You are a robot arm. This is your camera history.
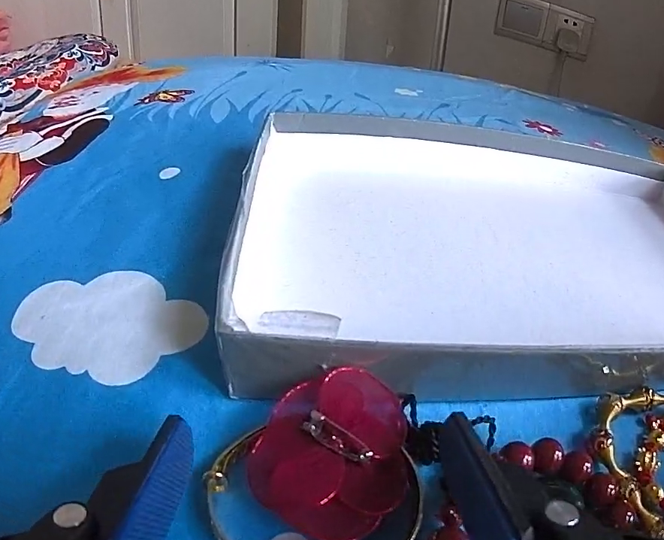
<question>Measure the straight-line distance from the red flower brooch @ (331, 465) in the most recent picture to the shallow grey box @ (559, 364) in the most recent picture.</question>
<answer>84 mm</answer>
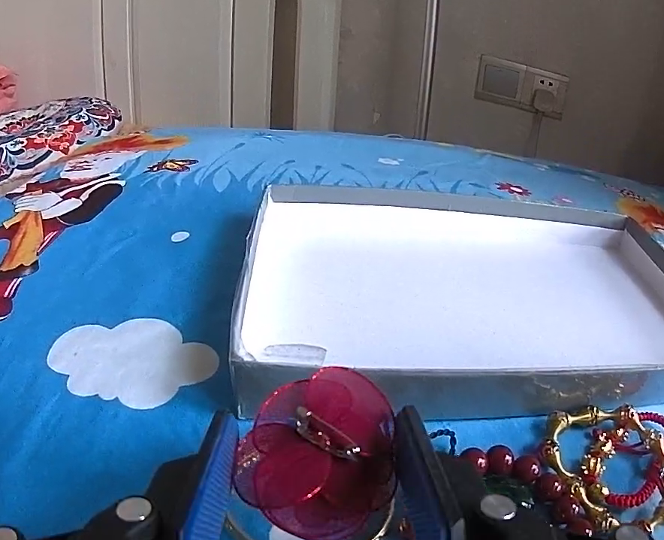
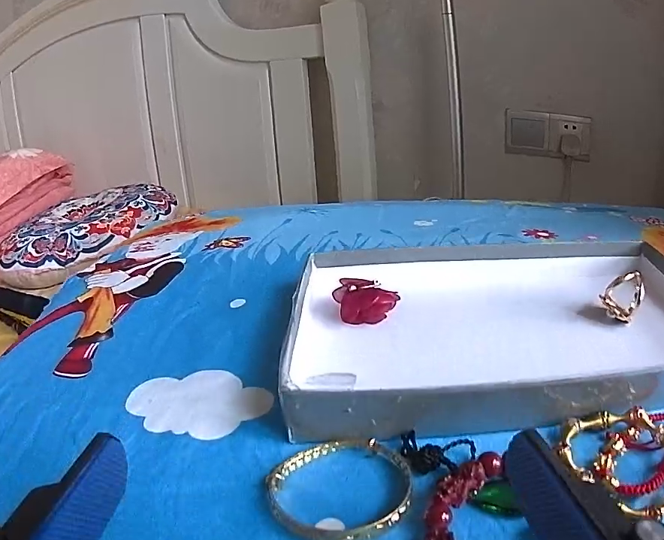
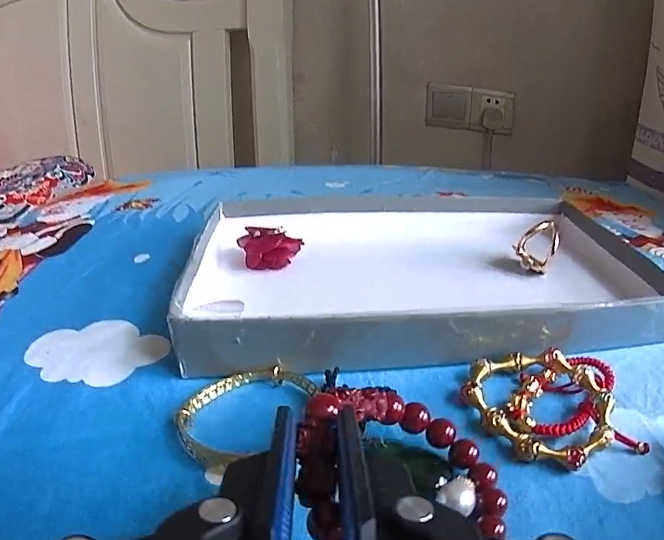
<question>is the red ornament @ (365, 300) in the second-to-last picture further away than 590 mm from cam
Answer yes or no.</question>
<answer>No</answer>
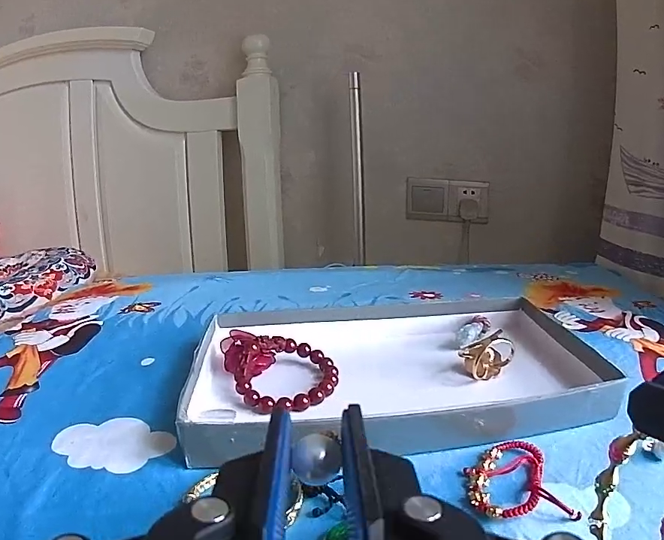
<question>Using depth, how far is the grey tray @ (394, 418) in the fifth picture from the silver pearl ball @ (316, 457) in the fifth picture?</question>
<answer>143 mm</answer>
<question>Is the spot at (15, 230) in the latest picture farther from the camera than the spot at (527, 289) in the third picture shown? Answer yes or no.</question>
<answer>Yes</answer>
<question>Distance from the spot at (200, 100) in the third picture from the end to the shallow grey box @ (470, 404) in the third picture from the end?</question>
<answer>950 mm</answer>
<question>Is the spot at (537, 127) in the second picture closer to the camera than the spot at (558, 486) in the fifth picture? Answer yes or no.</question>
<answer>No</answer>
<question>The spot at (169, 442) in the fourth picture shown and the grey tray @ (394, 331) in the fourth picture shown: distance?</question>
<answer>108 mm</answer>
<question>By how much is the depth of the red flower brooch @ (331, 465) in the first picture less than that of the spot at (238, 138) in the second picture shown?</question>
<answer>363 mm</answer>
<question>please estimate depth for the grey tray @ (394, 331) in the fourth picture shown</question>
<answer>205 mm</answer>
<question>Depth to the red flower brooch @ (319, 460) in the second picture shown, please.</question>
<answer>107 mm</answer>
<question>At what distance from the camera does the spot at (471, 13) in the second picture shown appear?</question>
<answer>741 mm</answer>
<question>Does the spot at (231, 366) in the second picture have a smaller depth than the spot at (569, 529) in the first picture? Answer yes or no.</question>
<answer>No</answer>
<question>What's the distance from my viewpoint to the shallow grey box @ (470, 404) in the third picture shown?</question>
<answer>202 mm</answer>
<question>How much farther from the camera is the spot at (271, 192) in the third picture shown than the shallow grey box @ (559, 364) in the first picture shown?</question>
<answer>859 mm</answer>
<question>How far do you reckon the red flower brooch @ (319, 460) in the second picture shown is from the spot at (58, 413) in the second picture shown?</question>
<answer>136 mm</answer>
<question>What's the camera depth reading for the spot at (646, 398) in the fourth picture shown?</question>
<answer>191 mm</answer>
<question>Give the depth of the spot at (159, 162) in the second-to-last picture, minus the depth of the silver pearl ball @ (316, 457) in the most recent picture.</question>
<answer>844 mm</answer>
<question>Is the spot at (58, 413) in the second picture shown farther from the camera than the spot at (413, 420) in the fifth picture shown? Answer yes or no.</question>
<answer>No</answer>
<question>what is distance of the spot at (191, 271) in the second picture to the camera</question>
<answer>272 mm</answer>
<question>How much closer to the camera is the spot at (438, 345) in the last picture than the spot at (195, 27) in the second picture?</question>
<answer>419 mm</answer>
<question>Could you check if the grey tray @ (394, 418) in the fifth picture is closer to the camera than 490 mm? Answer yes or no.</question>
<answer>Yes</answer>
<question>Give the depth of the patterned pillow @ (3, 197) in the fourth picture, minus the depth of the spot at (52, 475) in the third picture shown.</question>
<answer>414 mm</answer>
